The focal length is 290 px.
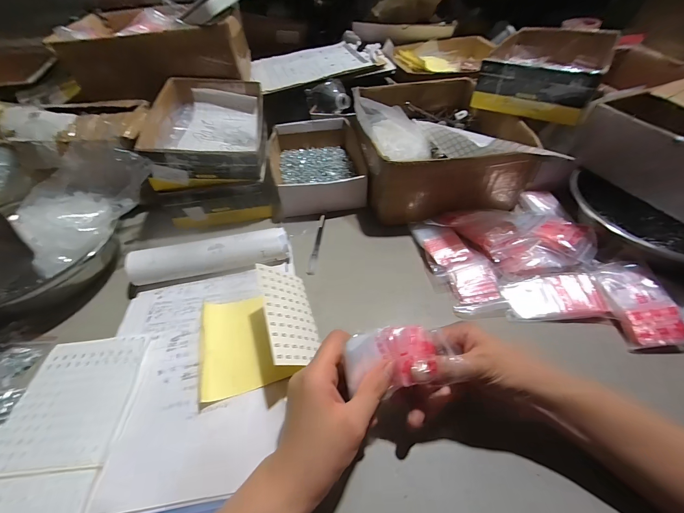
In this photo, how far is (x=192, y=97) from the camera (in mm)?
603

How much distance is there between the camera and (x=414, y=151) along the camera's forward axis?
470 mm

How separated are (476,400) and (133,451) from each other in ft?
1.14

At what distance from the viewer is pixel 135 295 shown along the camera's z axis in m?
0.42

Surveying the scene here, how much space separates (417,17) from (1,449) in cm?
119.4

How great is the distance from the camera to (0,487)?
0.886 feet

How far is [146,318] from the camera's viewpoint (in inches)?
15.49

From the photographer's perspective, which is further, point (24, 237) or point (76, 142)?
point (76, 142)

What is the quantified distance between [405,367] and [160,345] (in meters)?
0.30

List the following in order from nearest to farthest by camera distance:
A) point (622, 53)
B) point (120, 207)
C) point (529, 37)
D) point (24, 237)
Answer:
point (24, 237), point (120, 207), point (529, 37), point (622, 53)

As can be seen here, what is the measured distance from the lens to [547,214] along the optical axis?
1.621ft

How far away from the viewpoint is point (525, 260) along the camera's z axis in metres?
0.42

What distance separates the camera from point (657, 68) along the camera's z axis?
76.5 cm

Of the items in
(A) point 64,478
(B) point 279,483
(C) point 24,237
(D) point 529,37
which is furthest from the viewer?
(D) point 529,37

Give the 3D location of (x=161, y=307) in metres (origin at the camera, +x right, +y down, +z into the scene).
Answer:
(-0.247, 0.070, 0.403)

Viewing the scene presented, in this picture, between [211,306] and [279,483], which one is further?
[211,306]

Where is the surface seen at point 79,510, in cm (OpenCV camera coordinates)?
(-23.2, 22.5, 26.1)

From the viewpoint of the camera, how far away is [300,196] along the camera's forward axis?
542 millimetres

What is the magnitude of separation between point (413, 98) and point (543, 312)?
1.715 ft

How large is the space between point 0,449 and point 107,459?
0.367 ft

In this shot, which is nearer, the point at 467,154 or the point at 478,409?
the point at 478,409

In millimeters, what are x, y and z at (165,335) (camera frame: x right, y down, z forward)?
(-224, 101, 373)

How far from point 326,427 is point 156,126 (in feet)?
1.81
